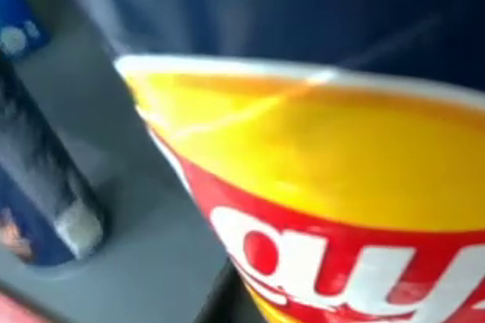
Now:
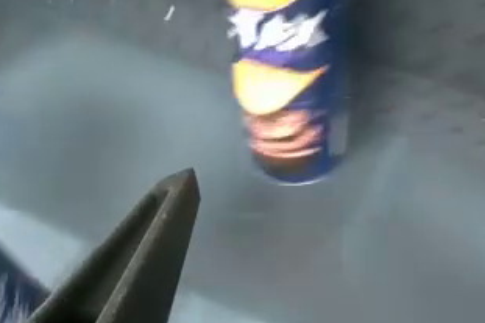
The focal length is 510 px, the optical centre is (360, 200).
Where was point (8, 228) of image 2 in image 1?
hidden
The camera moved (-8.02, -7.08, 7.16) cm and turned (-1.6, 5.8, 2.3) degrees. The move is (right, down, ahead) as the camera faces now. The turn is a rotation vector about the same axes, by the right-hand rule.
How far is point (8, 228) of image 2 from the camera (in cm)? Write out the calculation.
Match in image 1: hidden, so can't triangulate
Depth by eye ≈ 32.4 cm
